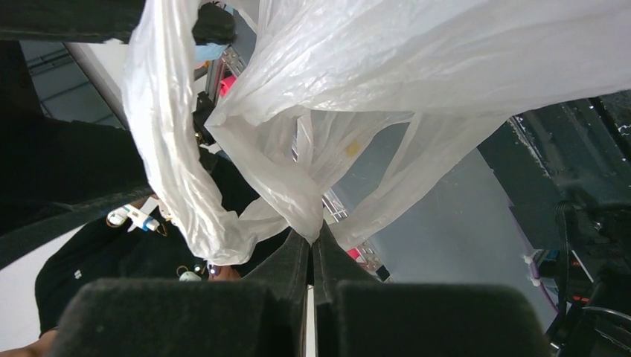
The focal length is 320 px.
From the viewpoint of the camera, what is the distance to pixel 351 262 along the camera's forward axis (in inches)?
3.62

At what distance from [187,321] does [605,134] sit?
360 mm

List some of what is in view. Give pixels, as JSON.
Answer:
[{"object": "bag", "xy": [372, 74]}, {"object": "loop handle", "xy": [171, 171]}]

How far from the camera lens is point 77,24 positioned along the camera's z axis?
0.081 m

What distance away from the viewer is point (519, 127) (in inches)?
12.79

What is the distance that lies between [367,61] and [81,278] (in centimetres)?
119.6

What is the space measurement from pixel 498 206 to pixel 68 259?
1.205 metres

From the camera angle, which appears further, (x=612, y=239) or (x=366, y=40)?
(x=612, y=239)

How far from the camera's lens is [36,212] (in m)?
0.111

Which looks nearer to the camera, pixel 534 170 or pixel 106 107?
pixel 534 170

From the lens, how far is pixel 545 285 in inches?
16.25

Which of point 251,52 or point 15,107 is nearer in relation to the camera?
point 15,107

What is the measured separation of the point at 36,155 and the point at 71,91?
226.5 cm

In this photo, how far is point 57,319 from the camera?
0.903 m

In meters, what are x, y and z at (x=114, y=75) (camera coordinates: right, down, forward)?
(-1.179, -0.624, 1.873)

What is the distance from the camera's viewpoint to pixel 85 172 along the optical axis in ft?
0.414

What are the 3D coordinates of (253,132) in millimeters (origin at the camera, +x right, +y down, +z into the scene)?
(-20, -16, 105)

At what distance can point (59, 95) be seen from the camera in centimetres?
185.7
